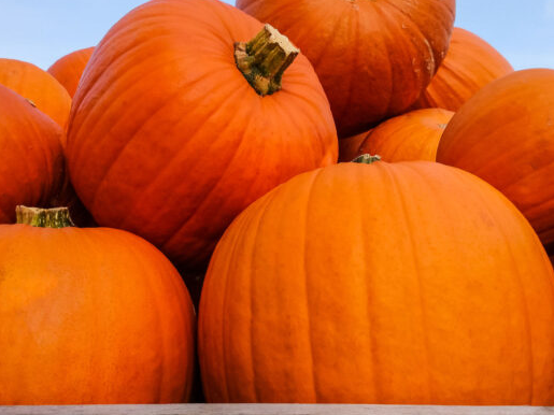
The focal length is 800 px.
[request] For this image, determine the depth of the round pumpkin top at [383, 292]. In centimeters, please. A rough figure will do. Answer in JSON.
[reply] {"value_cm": 54}
[request] Estimate the distance between the camera and the pumpkin at [13, 322]. In centimeters, please. A rough figure will do. Answer in JSON.
[reply] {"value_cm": 57}
